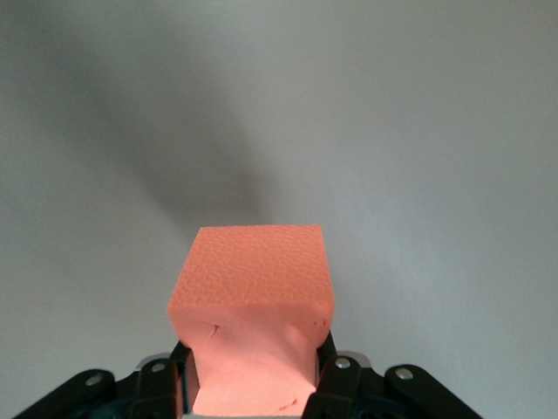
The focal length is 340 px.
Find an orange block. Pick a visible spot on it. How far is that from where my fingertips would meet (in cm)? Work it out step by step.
Where the fingertips would meet: at (259, 333), depth ~ 16.4 cm
Orange block: at (250, 305), depth ~ 11.9 cm
Forward = object depth - fingertip depth = 11.9 - 16.4 = -4.5 cm
Right of the fingertips ~ 0.0 cm
Down from the fingertips ~ -2.6 cm
Distance = sqrt(forward**2 + right**2 + down**2) = sqrt((-4.5)**2 + 0.0**2 + (-2.6)**2) = 5.2 cm
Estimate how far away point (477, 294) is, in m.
0.288
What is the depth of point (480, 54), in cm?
24.0
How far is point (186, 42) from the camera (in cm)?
23.9
